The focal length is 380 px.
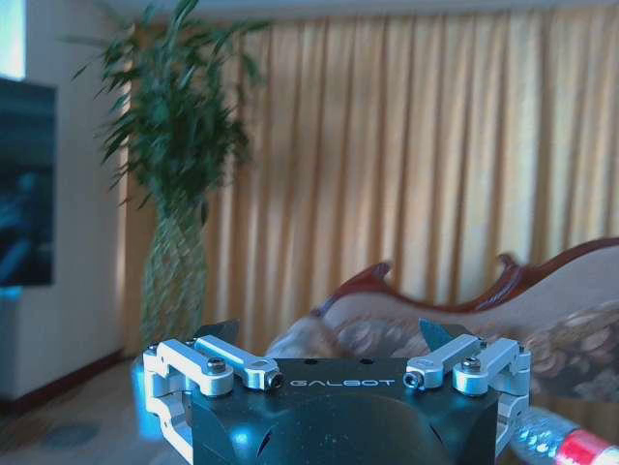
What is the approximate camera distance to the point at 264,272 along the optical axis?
2.514 meters

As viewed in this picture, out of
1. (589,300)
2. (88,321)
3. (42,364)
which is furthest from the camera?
(88,321)

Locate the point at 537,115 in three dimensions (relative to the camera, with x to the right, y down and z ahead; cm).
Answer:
(128.8, -69.5, 215.7)

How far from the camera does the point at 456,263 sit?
7.548 feet

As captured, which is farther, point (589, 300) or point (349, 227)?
point (349, 227)

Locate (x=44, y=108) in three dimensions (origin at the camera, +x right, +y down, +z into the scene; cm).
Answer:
(-124.1, -59.7, 175.5)

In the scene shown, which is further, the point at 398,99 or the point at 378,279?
the point at 398,99

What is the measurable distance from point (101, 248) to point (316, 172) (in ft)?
4.891

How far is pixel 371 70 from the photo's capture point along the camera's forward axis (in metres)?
2.343

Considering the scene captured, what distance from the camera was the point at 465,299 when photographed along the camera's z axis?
2279 mm

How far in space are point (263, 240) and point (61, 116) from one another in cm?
134.7

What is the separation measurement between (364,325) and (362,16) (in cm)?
188.6

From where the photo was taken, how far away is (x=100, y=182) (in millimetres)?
2434

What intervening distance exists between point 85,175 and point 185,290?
1095 millimetres

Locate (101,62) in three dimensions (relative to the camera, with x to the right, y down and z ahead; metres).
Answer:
(-1.310, -1.091, 2.356)

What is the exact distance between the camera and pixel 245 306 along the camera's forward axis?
2541 millimetres

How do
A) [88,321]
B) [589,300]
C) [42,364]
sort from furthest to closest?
[88,321], [42,364], [589,300]

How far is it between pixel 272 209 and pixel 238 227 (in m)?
0.261

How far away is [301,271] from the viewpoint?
2.497 metres

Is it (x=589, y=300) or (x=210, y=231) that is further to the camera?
(x=210, y=231)

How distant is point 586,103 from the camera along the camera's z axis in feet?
7.073

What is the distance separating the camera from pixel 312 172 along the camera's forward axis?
2.440m

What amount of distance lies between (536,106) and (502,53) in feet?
1.196
